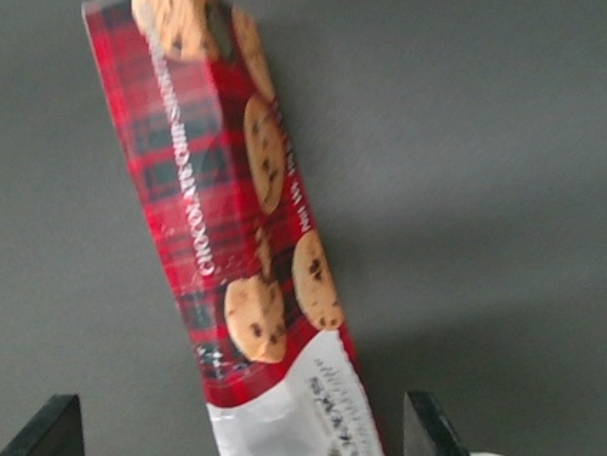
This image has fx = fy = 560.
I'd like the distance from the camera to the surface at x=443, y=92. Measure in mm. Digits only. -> 236
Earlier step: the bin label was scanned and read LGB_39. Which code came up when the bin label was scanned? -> It was LGB_39.
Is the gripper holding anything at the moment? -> No, its fingers are open and don't appear to be holding anything.
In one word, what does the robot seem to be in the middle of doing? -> Grasping
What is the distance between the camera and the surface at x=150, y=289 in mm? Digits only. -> 263
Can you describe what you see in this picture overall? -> A long package with a red plaid design and pictures of chocolate chip cookies lies on a plain dark gray surface. Its lower end is white or silvery with some dark printing. Two dark gripper fingers show at the bottom edge, along with a bit of something white near the lower right.
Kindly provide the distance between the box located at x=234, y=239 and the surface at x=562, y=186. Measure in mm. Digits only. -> 141
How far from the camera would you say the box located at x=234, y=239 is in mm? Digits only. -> 178
